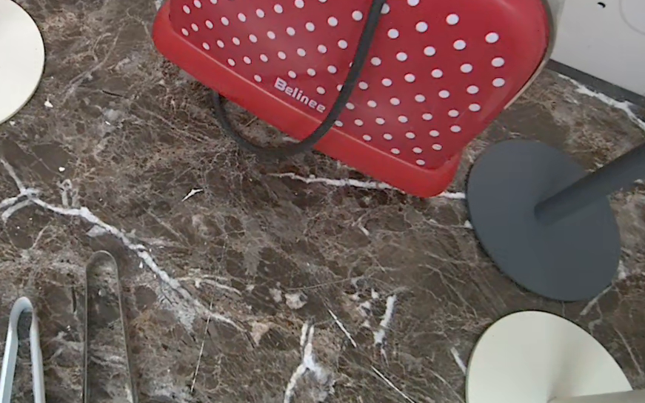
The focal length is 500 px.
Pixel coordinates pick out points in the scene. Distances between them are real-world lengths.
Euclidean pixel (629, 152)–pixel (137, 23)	393 mm
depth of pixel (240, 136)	404 mm
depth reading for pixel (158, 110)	397 mm
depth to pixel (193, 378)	328 mm
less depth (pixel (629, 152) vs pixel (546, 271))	pixel (629, 152)
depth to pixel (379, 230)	422 mm
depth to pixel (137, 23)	422 mm
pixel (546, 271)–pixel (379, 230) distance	142 mm
